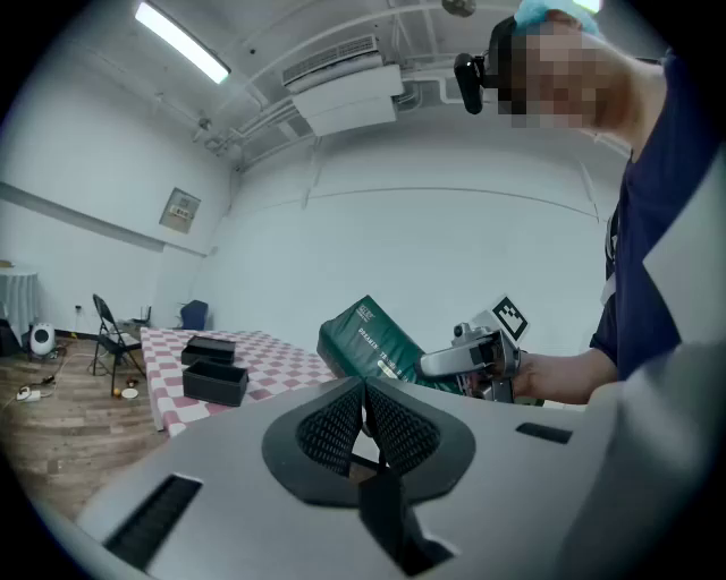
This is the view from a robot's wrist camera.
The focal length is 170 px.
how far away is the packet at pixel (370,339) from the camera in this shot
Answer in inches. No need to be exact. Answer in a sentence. The packet at pixel (370,339) has a depth from the camera of 7 in.
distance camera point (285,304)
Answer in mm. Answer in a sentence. Point (285,304) is at a depth of 1400 mm.
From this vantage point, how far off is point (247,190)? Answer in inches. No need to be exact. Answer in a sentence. Point (247,190) sits 82 in from the camera.
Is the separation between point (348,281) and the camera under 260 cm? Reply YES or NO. YES.
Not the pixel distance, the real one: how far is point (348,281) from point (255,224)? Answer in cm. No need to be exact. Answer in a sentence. Point (255,224) lies at a distance from point (348,281) of about 149 cm.
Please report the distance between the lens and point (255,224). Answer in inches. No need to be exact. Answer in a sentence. Measured from the camera, point (255,224) is 70 in away.
